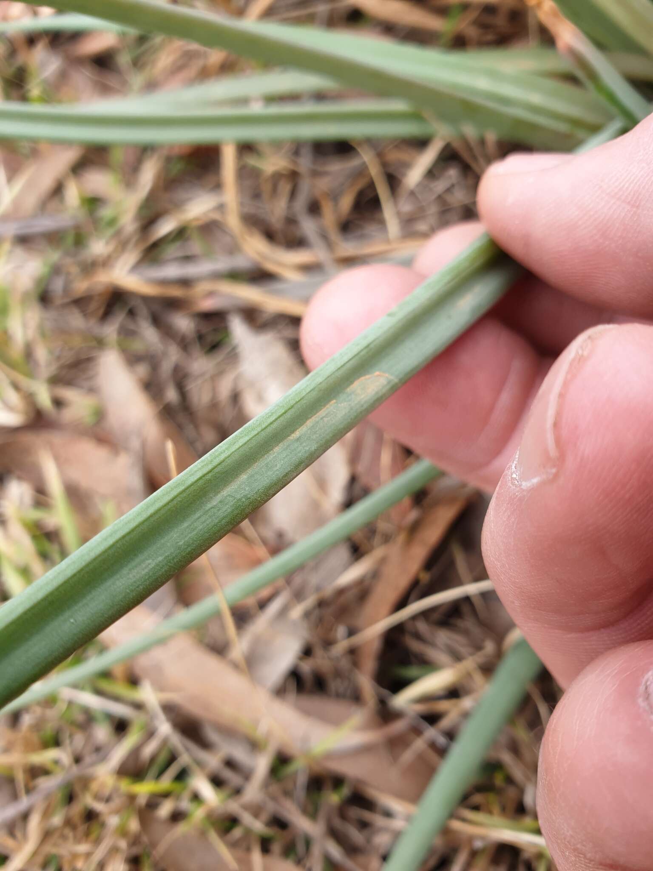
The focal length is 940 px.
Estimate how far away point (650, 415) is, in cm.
14.0
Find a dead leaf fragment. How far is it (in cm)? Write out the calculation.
Pixel: (278, 715)
Endpoints: (103, 637), (427, 781)
Apparent span = sqrt((427 - 103)^2 + (781 - 637)^2) = 355 px
True span ≈ 8.0 cm
Depth = focal length * true span / apparent span = 940 * 8.0 / 355 = 21.2 cm
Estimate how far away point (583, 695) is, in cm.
14.3
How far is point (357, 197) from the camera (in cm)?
25.1
